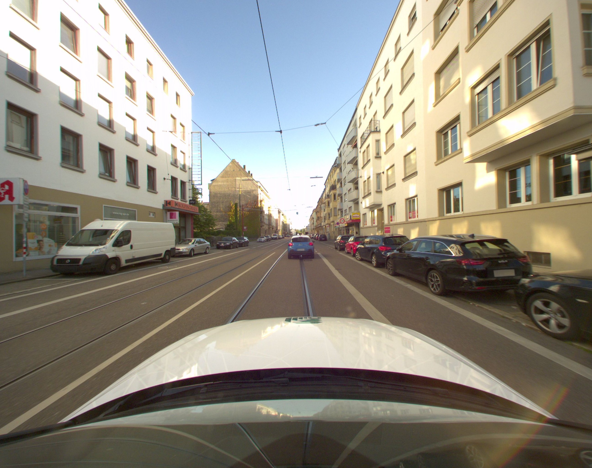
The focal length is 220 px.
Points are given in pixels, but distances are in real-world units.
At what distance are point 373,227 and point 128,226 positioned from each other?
20.5m

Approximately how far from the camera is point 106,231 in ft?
36.5

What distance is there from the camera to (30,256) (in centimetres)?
1010

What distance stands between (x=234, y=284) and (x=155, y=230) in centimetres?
876

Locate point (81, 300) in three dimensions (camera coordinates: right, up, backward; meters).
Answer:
(-5.46, -1.66, -5.52)

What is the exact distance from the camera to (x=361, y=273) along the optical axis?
8.57 m

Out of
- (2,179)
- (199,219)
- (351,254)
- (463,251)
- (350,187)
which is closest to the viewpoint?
(463,251)

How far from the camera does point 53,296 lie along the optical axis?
608cm

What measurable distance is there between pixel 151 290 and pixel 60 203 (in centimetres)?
994

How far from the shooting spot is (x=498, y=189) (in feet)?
28.1

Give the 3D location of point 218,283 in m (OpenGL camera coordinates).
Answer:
(-2.65, -1.60, -7.15)

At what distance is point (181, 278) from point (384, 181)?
1816 centimetres

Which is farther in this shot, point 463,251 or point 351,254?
point 351,254

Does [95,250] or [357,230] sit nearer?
[95,250]

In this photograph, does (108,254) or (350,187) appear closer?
(108,254)

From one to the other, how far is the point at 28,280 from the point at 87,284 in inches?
119

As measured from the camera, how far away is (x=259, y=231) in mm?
64588

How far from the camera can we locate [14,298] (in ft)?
19.4

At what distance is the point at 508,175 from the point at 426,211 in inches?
185

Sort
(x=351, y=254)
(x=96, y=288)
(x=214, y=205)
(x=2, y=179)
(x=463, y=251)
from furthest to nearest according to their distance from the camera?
1. (x=214, y=205)
2. (x=351, y=254)
3. (x=2, y=179)
4. (x=96, y=288)
5. (x=463, y=251)

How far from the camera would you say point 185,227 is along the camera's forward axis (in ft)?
80.8

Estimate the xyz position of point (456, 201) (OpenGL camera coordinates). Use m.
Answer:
(9.03, 1.76, -12.78)

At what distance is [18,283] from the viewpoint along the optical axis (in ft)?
26.1
